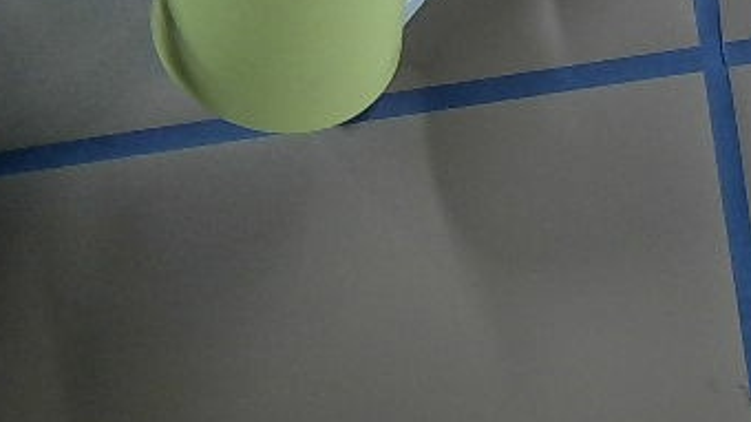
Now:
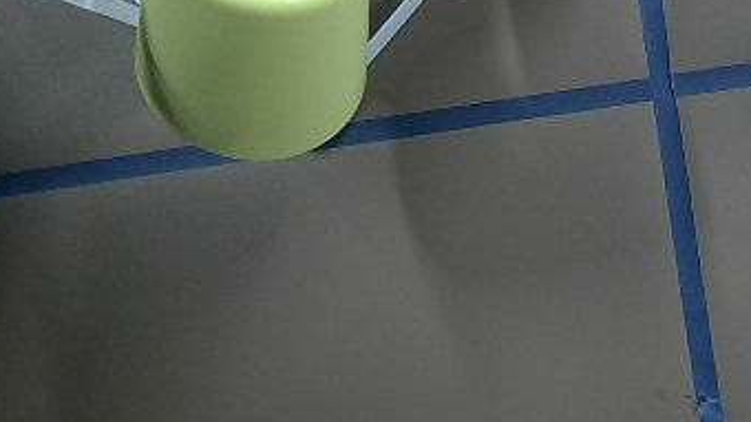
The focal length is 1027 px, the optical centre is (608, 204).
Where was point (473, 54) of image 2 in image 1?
[511, 21]
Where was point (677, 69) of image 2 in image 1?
[729, 37]
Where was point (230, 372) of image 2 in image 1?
[253, 361]
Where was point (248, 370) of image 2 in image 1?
[272, 358]
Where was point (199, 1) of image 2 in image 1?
out of view
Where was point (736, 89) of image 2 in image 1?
out of view
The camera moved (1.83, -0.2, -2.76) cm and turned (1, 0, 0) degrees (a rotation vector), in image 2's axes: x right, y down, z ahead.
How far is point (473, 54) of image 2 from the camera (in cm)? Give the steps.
In image 1: (511, 21)
Lens distortion: small
Without the rotation = (511, 21) rotated by (-1, 0, 0) degrees = (511, 39)
Disparity in x = 511 - 473 = 38 px
Pixels from centre = 511 - 608 = -97 px
Depth = (focal length * move right - pixels from centre * move ahead) / disparity = (1027 * 1.83 - (-97) * (-2.76)) / 38 = (1879.41 - 267.72) / 38 = 1611.69 / 38 = 42.4 cm
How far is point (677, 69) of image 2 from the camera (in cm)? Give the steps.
In image 1: (729, 37)
Lens distortion: small
Without the rotation = (729, 37) rotated by (-1, 0, 0) degrees = (729, 55)
Disparity in x = 729 - 677 = 52 px
Pixels from centre = 729 - 608 = 121 px
Depth = (focal length * move right - pixels from centre * move ahead) / disparity = (1027 * 1.83 - 121 * (-2.76)) / 52 = (1879.41 - (-333.96)) / 52 = 2213.37 / 52 = 42.6 cm
